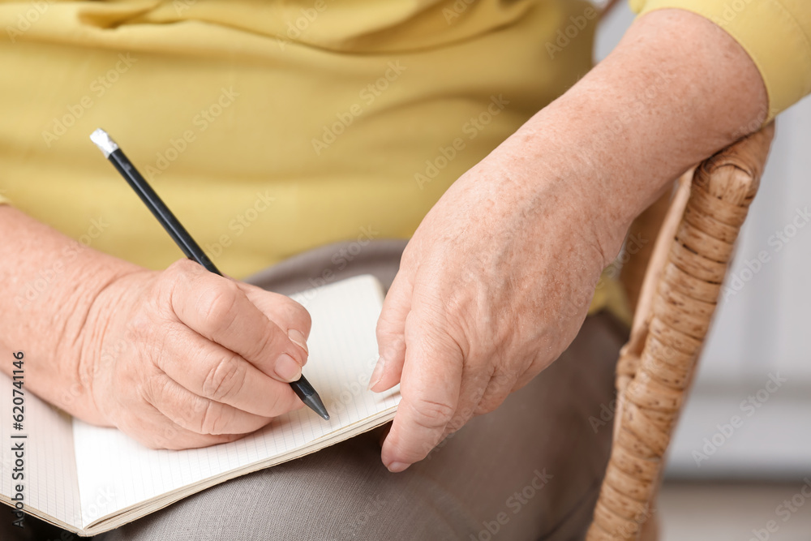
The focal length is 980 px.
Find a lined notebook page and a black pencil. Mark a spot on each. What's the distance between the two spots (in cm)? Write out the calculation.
Lined notebook page: pixel (278, 439), depth ≈ 43.0 cm
Black pencil: pixel (182, 238), depth ≈ 45.4 cm
Gap across the image ≈ 10.0 cm
Depth gap = 45.4 - 43.0 = 2.4 cm
Straight-line distance = sqrt(gap across the image^2 + depth gap^2) = sqrt(10.0^2 + 2.4^2) = 10.3 cm
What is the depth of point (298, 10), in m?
0.528
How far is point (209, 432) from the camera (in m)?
0.425
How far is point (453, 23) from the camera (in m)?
0.548
